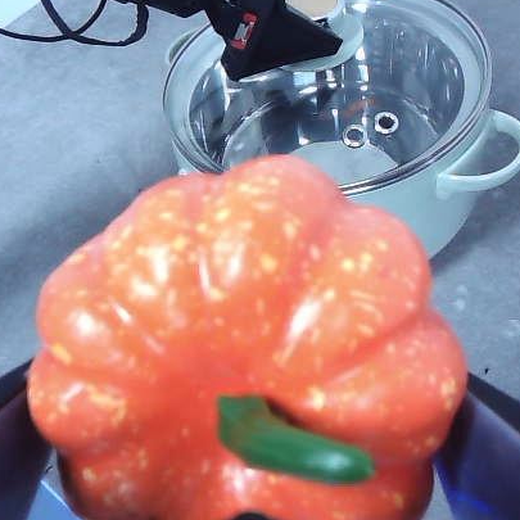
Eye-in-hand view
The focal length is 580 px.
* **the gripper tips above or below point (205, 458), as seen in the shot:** above
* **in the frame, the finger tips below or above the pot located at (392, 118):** below
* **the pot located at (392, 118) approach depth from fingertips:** 40.5 cm
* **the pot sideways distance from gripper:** right 13.4 cm
